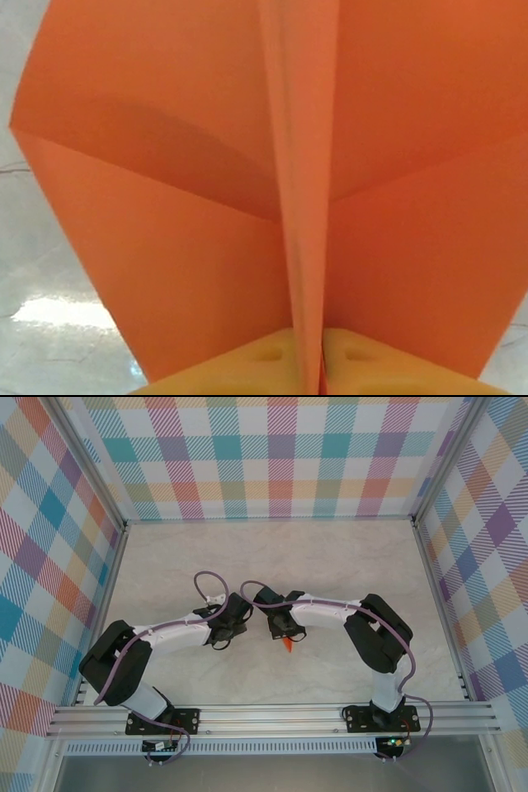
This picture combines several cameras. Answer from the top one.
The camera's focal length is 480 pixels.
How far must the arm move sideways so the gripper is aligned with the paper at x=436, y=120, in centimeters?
Something like 2.1 centimeters right.

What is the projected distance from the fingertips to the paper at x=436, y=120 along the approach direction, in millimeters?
Roughly 12 millimeters ahead of the tips.

